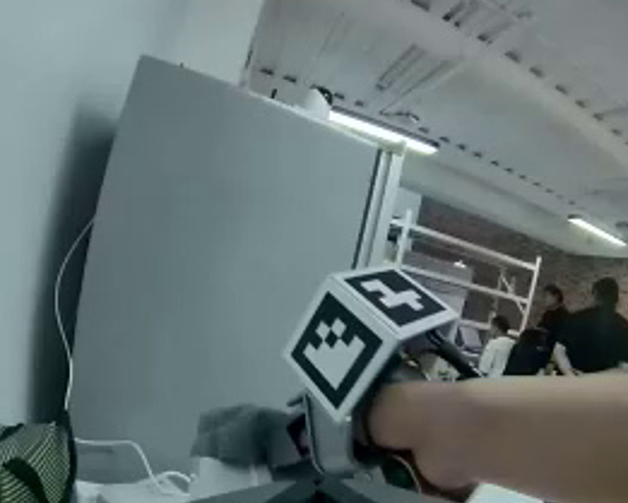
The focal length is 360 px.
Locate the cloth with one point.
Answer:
[239, 436]

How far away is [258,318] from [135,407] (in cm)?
29.1

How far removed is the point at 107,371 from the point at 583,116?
401.2 cm

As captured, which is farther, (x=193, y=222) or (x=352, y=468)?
(x=193, y=222)

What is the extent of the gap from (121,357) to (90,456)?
20.5cm

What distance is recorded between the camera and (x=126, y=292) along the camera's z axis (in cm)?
61.0

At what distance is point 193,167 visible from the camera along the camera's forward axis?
0.647 metres

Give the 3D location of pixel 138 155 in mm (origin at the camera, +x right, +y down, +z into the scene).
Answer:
(-315, -176, 615)

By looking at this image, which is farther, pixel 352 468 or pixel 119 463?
pixel 119 463

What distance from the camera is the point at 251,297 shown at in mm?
682

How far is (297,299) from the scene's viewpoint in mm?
709

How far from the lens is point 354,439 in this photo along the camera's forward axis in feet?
0.724

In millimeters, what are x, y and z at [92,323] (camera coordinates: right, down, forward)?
(-398, 124, 588)

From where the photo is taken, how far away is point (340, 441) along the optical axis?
220 mm

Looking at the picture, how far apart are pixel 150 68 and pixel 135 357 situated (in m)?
0.535

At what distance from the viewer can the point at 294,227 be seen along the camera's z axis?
27.78 inches

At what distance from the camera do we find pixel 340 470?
21.5 cm
